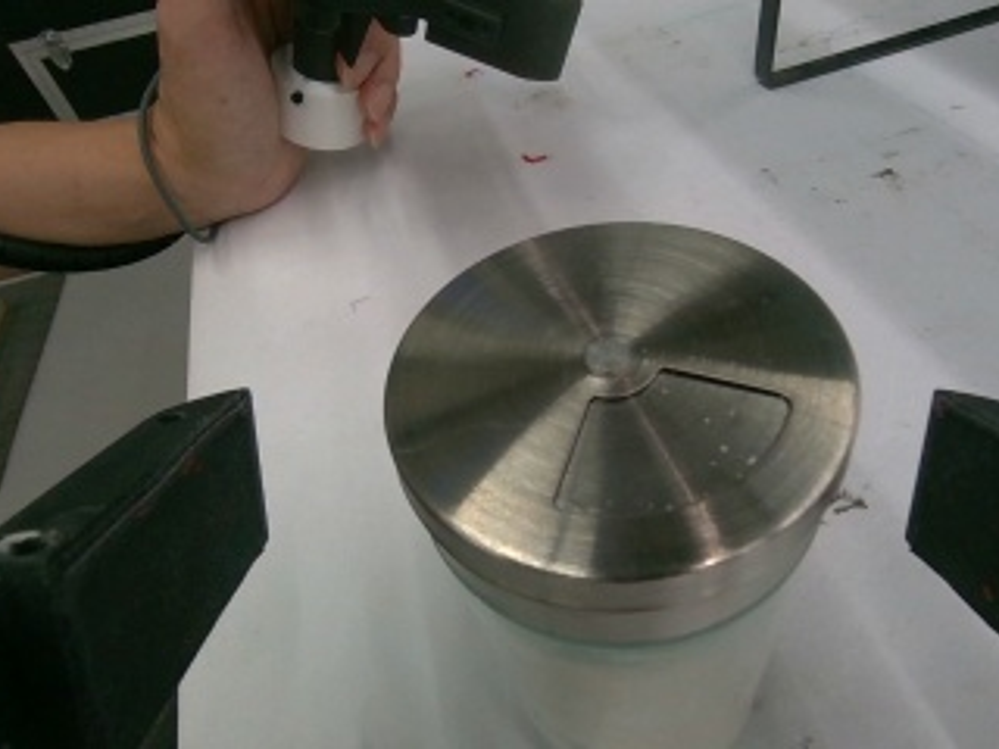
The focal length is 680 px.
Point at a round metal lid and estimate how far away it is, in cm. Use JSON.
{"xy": [619, 397], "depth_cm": 6.8}
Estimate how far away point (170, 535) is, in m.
0.069
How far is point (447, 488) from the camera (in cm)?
6.4
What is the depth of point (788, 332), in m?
0.071
